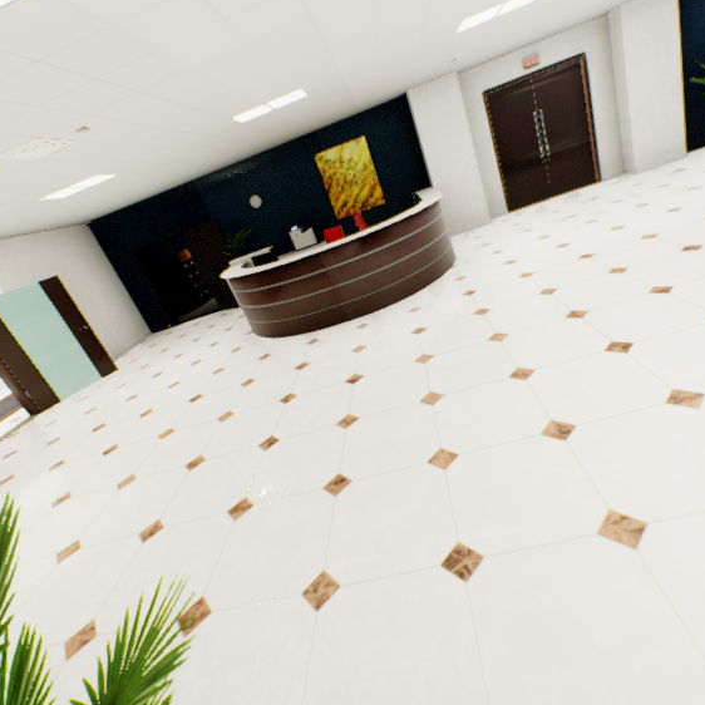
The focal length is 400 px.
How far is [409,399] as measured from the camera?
345cm

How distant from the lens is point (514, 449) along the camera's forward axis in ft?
8.19

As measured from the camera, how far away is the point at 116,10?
6.86 ft

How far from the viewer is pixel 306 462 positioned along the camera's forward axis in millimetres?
3199

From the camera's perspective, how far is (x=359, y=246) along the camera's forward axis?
18.2 ft

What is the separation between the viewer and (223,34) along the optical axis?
108 inches

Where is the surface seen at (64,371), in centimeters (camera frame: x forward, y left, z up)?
(816, 560, -36)

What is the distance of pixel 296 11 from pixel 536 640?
392 cm

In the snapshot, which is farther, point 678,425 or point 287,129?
point 287,129

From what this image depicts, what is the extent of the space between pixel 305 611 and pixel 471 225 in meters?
8.20

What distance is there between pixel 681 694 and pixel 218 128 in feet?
20.9

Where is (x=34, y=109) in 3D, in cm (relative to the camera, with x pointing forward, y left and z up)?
(291, 227, 174)

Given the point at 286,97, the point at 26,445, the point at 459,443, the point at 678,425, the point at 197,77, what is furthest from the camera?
the point at 26,445

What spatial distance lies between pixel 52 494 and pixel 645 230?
24.7 ft

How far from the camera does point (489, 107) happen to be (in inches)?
316

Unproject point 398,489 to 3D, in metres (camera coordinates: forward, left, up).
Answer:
(2.57, -0.30, -0.86)

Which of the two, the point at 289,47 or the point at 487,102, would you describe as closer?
the point at 289,47

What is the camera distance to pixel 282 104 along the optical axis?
5.25m

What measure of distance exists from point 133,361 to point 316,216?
198 inches

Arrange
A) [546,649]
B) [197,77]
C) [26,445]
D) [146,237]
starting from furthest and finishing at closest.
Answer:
[146,237] > [26,445] > [197,77] > [546,649]

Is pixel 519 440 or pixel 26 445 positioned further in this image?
pixel 26 445

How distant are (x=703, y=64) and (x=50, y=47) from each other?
380 inches

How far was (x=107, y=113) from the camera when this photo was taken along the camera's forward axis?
3443 millimetres
